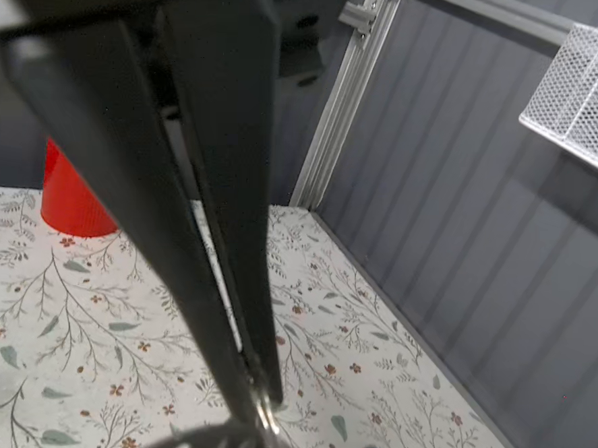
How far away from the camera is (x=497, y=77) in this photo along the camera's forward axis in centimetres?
65.8

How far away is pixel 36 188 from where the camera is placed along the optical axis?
2.399 feet

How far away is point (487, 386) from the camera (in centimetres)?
65.9

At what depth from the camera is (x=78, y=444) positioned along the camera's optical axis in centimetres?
41.1

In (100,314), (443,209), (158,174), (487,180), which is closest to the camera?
(158,174)

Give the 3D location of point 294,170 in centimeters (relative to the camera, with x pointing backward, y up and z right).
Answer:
(-96.2, 10.8, -0.9)

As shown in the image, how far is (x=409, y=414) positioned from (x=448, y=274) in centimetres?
23.4

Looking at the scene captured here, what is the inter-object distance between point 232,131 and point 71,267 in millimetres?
569

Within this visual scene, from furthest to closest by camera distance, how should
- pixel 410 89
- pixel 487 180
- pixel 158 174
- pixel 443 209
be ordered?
pixel 410 89 → pixel 443 209 → pixel 487 180 → pixel 158 174

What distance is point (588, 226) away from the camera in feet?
1.800

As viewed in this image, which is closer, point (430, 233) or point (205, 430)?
point (205, 430)

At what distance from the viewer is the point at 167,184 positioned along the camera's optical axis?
8.5cm

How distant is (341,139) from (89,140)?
884mm

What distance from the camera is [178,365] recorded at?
20.32 inches

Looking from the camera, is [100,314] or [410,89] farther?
[410,89]

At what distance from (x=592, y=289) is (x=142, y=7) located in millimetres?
617

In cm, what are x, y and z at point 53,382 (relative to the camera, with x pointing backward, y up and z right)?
(-45.0, -14.2, -23.4)

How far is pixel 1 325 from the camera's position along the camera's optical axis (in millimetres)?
481

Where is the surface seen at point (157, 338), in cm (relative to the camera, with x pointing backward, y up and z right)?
(-53.7, -12.3, -16.3)

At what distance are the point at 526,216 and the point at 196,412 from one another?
485 mm

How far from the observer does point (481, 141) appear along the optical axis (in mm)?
678

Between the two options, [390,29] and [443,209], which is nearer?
[443,209]
